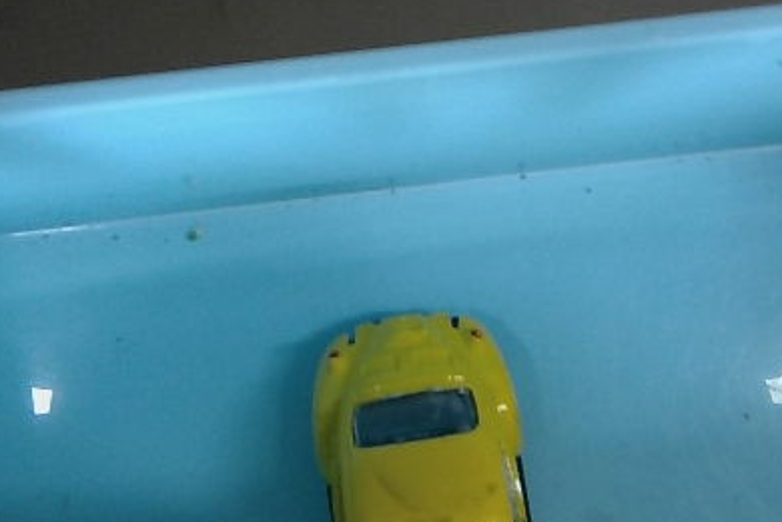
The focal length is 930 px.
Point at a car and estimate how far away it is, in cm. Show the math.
Position in the image: (416, 420)
Endpoints: (331, 520), (525, 490)
Size in pixels = √((525 − 331)² + (520 − 490)²) = 196 px
True size ≈ 4.2 cm
Distance = focal length × true size / size in pixels = 930 × 4.2 / 196 = 19.9 cm
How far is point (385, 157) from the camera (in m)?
0.198
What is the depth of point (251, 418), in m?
0.230
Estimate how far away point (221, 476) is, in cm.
22.9
